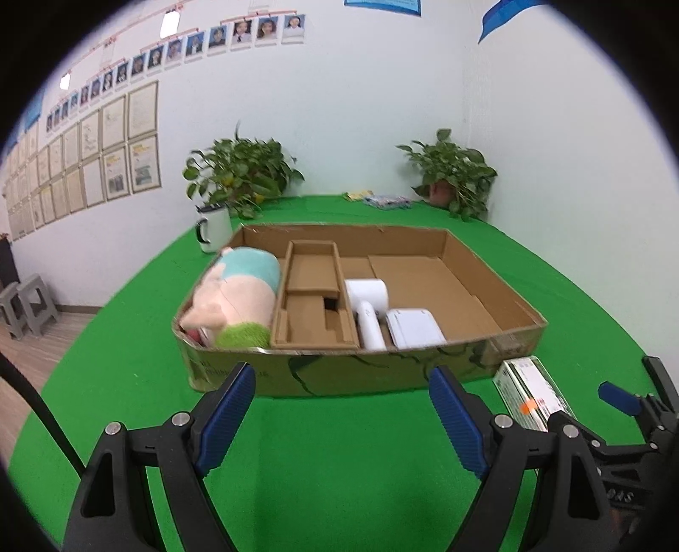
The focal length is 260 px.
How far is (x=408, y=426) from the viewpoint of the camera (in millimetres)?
236

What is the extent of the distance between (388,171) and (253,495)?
4.427 ft

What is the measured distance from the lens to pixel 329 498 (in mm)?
170

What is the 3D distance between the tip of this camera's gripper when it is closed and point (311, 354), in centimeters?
9.8

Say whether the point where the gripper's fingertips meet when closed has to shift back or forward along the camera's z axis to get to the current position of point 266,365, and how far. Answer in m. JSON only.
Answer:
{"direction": "forward", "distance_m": 0.097}

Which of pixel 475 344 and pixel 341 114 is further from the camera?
pixel 341 114

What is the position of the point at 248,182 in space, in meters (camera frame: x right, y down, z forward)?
(-0.367, -0.435, 0.899)

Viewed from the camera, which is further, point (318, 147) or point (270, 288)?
point (318, 147)

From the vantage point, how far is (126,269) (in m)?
1.322

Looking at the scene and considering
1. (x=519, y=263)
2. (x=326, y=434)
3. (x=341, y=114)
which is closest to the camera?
(x=326, y=434)

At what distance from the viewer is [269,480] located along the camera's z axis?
17.9cm

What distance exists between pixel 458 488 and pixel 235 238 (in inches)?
20.01

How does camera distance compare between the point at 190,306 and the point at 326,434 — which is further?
the point at 190,306

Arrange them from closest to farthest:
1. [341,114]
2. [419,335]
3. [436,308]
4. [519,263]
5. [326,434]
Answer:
[326,434]
[419,335]
[436,308]
[519,263]
[341,114]

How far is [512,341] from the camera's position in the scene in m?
0.256

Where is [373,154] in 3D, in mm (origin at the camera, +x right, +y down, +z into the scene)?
(150, -695, 1158)

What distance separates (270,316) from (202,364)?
8.8cm

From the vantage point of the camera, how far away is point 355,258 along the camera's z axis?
559mm

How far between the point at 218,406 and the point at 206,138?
4.663 ft

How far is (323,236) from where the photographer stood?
20.95 inches

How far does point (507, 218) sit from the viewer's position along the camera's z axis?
0.893 m

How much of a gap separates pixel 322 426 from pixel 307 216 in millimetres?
776

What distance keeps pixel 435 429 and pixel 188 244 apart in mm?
750

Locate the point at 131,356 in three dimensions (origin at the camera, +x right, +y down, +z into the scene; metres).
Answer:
(-0.306, 0.089, 0.278)

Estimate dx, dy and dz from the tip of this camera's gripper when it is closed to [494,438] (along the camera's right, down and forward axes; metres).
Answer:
(0.050, 0.012, -0.065)

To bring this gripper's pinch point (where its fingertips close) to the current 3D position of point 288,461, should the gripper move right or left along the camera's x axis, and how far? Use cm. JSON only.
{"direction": "left", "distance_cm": 4.9}

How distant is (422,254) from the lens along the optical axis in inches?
22.32
